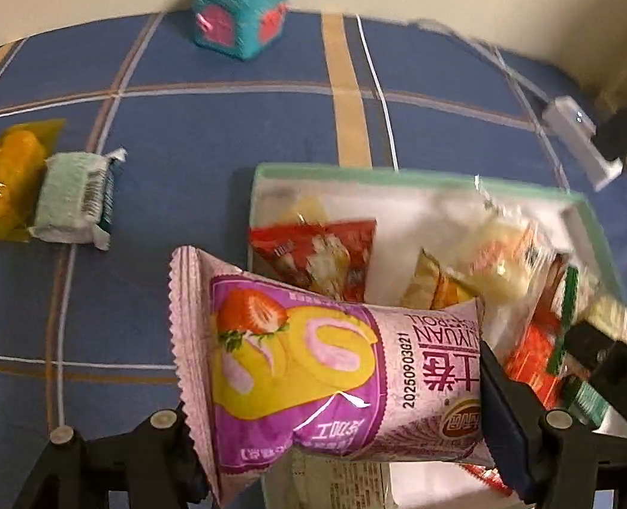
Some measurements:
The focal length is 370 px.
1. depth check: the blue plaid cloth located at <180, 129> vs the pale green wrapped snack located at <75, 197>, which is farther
Looking at the blue plaid cloth located at <180, 129> and the pale green wrapped snack located at <75, 197>, the one further back is the blue plaid cloth.
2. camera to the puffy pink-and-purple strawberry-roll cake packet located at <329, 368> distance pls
The distance between the lens and the puffy pink-and-purple strawberry-roll cake packet located at <329, 368> is 7.9 cm.
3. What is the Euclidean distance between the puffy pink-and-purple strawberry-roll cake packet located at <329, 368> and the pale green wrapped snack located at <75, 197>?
The estimated distance from the pale green wrapped snack located at <75, 197> to the puffy pink-and-purple strawberry-roll cake packet located at <329, 368> is 21.2 cm.
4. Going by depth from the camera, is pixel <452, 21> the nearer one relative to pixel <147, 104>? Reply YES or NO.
NO
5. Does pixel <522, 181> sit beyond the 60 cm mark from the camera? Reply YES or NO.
NO
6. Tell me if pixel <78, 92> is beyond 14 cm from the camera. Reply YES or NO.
YES
